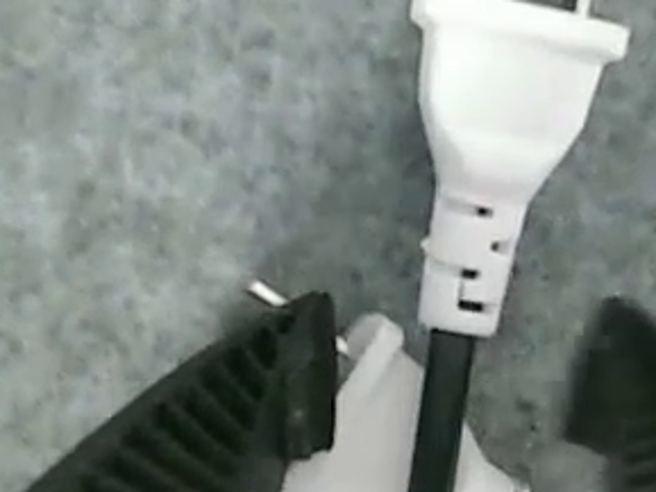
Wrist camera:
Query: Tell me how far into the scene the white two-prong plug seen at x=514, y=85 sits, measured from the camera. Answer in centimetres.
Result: 10.2 centimetres.
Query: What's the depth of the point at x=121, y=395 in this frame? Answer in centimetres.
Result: 12.3 centimetres.
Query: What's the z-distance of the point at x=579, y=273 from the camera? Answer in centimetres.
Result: Depth: 12.4 centimetres.
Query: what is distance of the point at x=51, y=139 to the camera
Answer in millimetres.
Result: Approximately 114 millimetres.
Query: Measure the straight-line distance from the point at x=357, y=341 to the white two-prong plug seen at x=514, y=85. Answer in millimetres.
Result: Straight line: 37 millimetres.
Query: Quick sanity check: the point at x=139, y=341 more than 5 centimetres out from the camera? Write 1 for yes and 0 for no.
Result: 1
